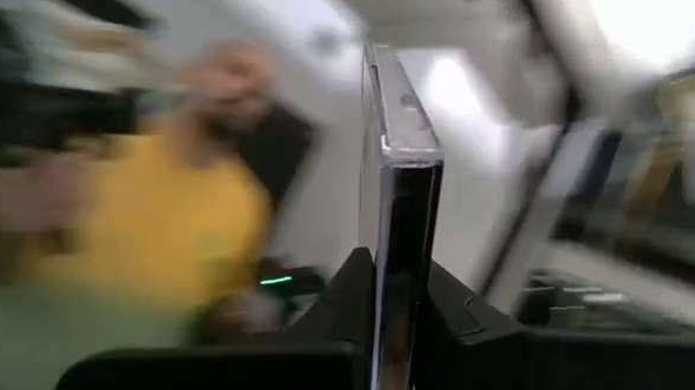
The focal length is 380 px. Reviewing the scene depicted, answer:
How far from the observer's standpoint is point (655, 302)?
295.0 centimetres

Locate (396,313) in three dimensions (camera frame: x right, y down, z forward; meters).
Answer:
(0.010, 0.024, 0.077)

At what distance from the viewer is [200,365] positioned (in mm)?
34

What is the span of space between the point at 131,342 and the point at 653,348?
778 millimetres

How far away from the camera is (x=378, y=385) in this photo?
81mm

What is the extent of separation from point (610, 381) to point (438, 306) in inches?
1.41

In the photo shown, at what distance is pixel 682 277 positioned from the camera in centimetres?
290.9

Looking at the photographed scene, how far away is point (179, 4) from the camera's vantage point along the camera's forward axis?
4.135ft

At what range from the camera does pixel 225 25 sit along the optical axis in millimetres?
1355

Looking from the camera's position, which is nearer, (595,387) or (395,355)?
(595,387)

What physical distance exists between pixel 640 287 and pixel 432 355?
386.5 cm

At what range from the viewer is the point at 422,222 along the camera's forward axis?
0.07 metres

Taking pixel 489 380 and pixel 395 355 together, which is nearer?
pixel 489 380

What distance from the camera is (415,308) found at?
7.6 centimetres

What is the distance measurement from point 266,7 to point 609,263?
3.38 m

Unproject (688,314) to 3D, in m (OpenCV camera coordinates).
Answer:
(2.548, 0.894, 2.814)

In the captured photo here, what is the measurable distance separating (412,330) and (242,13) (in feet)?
5.05

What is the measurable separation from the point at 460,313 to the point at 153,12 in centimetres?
145.0

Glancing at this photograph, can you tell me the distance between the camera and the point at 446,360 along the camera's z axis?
6.1 centimetres

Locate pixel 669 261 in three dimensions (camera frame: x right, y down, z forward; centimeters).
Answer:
(256.2, 53.0, 299.4)
